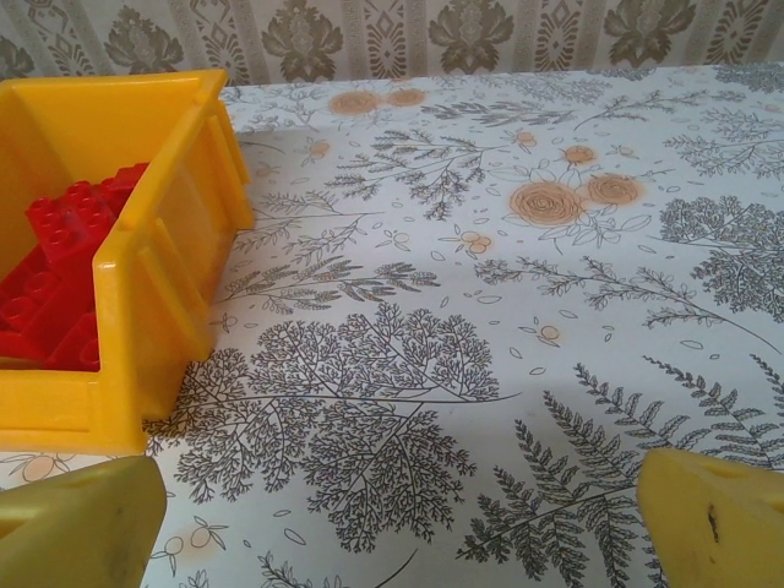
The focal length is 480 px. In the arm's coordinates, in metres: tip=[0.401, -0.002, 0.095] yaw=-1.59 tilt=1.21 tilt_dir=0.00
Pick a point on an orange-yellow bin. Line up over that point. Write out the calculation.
Orange-yellow bin: at (69, 129)
Spot straight below the gripper: (419, 581)
Gap right in the picture ~ -0.176 m
Gap up in the picture ~ 0.204 m
Picture right, in the arm's axes = (cos(yaw), sin(yaw)) = (cos(-1.59), sin(-1.59)) = (-0.019, -1.000)
Picture up, in the arm's axes = (-sin(yaw), cos(yaw)) = (1.000, -0.019)
Move = gap right * picture right + gap up * picture up = -0.176 * (-0.019, -1.000) + 0.204 * (1.000, -0.019) = (0.207, 0.172) m
Goal = tip + move = (0.401, -0.002) + (0.207, 0.172) = (0.608, 0.170) m
Distance to move = sqrt(0.207**2 + 0.172**2) = 0.269 m
Already lined up (within 0.02 m)? 0.269 >= 0.02, so no
